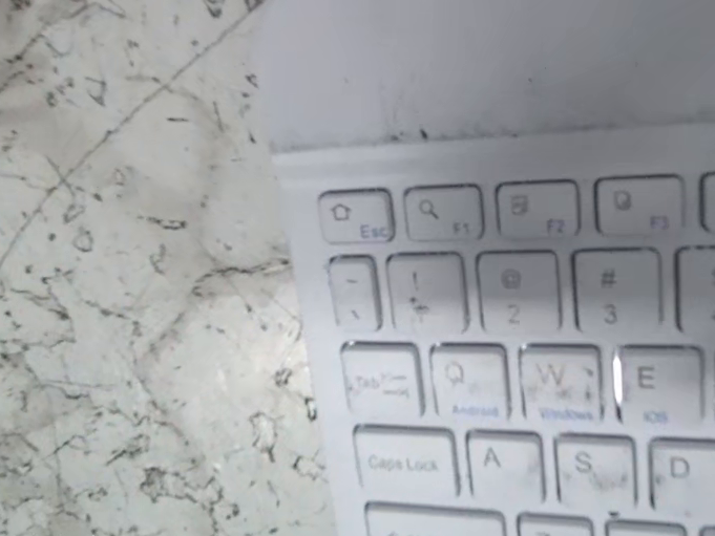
Comparing point column 629, row 9 with point column 86, row 20, the nearer to the camera is point column 629, row 9.
The estimated depth of point column 65, row 217 from the camera is 0.163 m.
Taking depth into account, point column 23, row 425 and point column 167, row 206 are 0.074 m apart.
